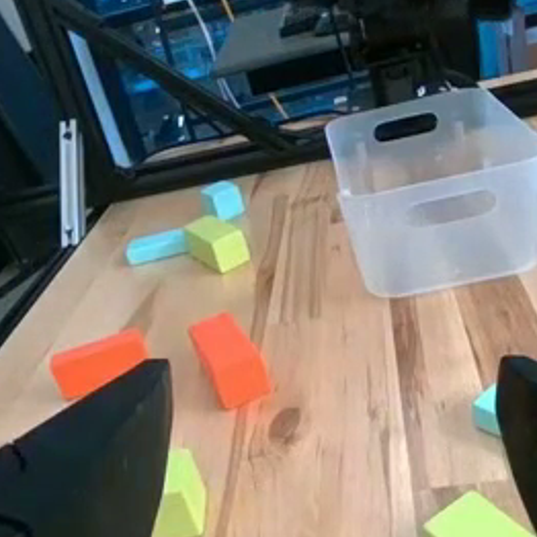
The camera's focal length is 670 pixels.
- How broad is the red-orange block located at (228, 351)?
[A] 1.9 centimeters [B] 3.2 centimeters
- [B] 3.2 centimeters
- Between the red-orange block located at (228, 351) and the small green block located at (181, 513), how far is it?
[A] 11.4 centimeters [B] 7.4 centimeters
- [A] 11.4 centimeters
